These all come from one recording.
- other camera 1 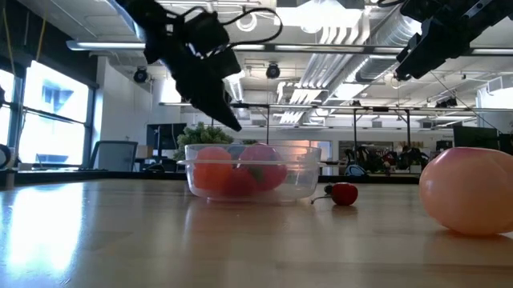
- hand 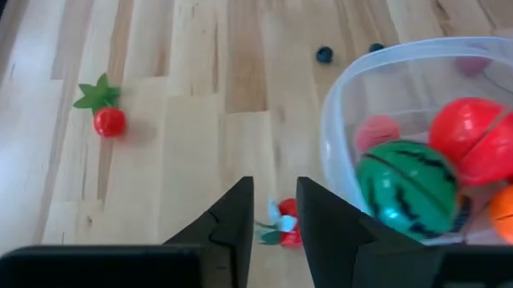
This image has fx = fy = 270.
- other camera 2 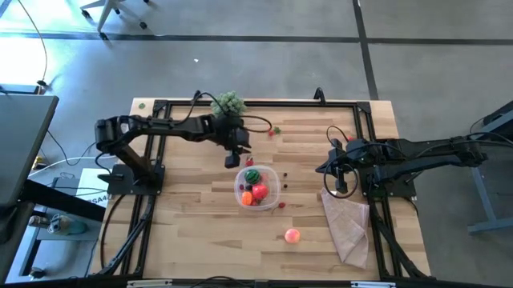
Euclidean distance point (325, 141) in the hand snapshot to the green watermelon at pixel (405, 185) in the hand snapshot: 2.5 inches.
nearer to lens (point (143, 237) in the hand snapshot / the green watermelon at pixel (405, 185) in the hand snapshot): The green watermelon at pixel (405, 185) in the hand snapshot.
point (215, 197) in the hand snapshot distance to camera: 8.3 inches.
